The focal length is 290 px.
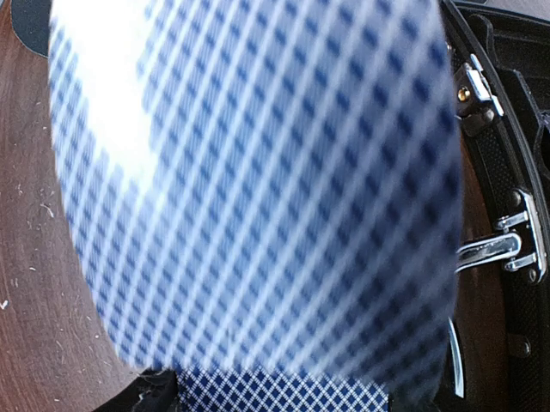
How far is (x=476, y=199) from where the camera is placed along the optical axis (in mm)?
105

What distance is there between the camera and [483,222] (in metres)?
0.103

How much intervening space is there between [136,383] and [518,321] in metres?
0.138

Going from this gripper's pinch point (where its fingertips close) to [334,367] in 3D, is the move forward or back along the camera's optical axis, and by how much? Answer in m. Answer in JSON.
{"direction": "back", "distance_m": 0.037}

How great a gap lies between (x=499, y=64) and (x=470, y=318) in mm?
102

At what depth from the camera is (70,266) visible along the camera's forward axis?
102 mm

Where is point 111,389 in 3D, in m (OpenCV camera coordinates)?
(-0.070, 0.078, 0.091)

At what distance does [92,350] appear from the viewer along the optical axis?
0.094m

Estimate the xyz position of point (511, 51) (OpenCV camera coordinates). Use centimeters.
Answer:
(12.0, -7.9, 10.3)

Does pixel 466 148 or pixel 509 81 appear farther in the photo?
pixel 466 148

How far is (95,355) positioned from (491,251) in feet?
0.512

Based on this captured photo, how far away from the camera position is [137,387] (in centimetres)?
6.1

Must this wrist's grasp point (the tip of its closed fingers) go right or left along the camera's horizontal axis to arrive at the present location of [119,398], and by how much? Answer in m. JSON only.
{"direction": "left", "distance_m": 0.042}

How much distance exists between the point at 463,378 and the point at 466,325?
0.022 m

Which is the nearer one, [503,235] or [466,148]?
[503,235]

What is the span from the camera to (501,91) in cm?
7.9

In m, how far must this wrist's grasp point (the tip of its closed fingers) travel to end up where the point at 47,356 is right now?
0.110

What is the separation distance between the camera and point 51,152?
11.2 centimetres

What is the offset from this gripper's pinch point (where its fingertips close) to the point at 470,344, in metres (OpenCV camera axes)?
(0.077, 0.004, 0.001)

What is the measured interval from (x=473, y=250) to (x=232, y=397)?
8.9cm

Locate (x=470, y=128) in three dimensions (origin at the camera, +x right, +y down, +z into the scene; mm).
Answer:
(78, -31, 99)

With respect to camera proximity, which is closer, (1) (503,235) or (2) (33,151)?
(1) (503,235)

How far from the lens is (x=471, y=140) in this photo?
10.4 centimetres

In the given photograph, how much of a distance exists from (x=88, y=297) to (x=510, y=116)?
0.579 feet

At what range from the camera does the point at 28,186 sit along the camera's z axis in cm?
10.9
